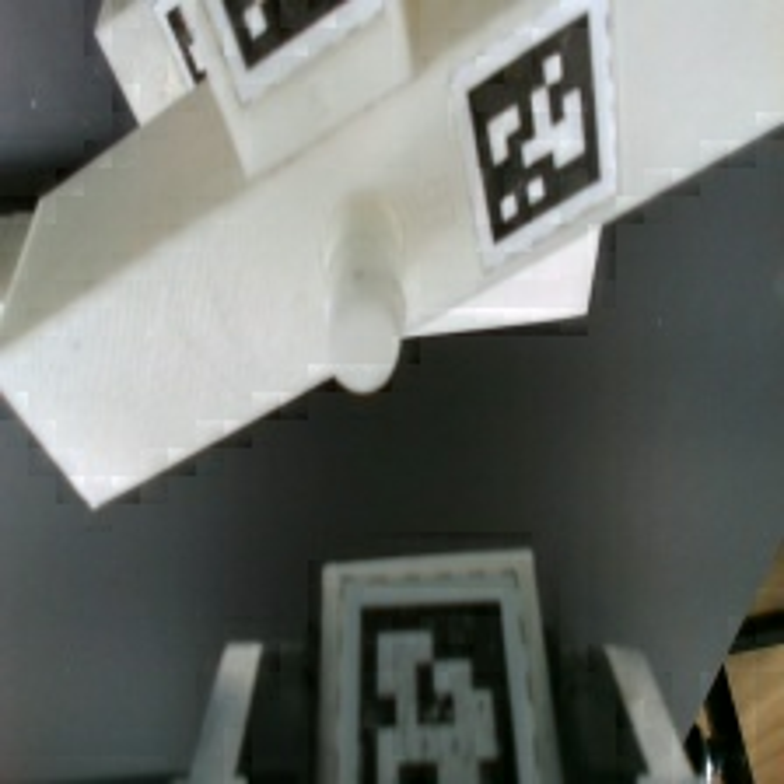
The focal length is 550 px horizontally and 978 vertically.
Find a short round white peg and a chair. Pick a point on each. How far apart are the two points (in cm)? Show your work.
Short round white peg: at (362, 299), depth: about 8.9 cm
Chair: at (246, 264), depth: about 10.2 cm
Difference in the image plane: about 2.3 cm
Depth difference = 10.2 - 8.9 = 1.3 cm
Distance = sqrt(difference in the image plane^2 + depth difference^2) = sqrt(2.3^2 + 1.3^2) = 2.6 cm
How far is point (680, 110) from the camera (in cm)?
9.5
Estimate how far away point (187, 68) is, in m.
0.161
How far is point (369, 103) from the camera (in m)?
0.091
